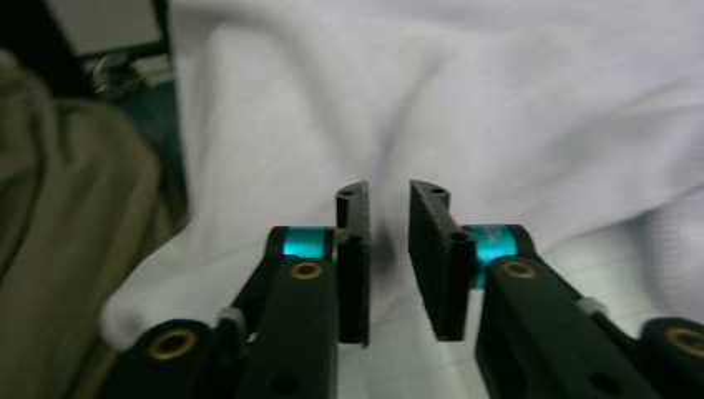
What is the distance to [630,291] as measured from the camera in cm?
12.6

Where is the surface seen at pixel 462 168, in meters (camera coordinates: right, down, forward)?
(0.050, -0.014, 0.162)

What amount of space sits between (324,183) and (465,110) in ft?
0.256

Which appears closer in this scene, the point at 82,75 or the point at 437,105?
the point at 437,105

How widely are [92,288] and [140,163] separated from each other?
103 mm

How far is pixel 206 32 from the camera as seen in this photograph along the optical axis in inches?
8.20

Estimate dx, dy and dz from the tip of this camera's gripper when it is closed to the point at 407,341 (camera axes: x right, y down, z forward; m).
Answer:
(0.010, 0.041, 0.008)

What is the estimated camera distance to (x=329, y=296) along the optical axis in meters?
0.062

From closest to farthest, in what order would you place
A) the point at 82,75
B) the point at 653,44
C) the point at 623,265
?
the point at 623,265 → the point at 653,44 → the point at 82,75

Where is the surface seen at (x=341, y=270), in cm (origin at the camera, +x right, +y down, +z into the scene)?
(-0.2, 1.5, 7.9)

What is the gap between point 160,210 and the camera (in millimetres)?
262

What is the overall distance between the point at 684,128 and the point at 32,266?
33.4 cm

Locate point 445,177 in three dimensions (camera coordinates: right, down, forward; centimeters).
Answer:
(4.1, -1.0, 15.9)

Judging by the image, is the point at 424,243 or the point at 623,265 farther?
the point at 623,265

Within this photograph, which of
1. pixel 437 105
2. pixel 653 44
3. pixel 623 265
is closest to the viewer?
pixel 623 265

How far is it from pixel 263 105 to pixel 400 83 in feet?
0.241

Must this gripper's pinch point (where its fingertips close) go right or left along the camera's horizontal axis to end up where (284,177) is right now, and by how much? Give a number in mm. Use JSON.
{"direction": "left", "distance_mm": 40}

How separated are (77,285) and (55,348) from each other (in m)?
0.033

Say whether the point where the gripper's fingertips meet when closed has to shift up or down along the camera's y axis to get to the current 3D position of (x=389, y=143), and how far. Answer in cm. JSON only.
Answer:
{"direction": "up", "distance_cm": 3.3}

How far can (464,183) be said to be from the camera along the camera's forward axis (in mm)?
158

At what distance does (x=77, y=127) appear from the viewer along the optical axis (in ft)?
0.856

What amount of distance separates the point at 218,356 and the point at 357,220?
4.3 cm

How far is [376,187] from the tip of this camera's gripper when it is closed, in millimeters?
52

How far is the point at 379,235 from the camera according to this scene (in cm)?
14.7

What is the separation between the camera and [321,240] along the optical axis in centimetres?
8.3

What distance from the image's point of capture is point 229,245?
15.6 centimetres

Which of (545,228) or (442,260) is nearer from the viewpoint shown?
(442,260)
